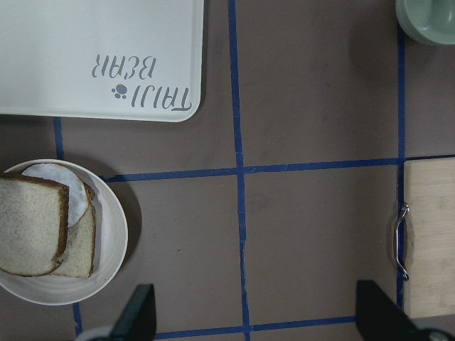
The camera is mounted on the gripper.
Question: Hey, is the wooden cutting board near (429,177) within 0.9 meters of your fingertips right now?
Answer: yep

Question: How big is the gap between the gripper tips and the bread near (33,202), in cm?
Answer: ~35.7 centimeters

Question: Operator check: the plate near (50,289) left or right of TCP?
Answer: left

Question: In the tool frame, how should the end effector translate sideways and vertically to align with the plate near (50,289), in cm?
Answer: 26.2 centimeters to the left, then 14.1 centimeters down

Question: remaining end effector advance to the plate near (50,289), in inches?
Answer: ~11.2 inches

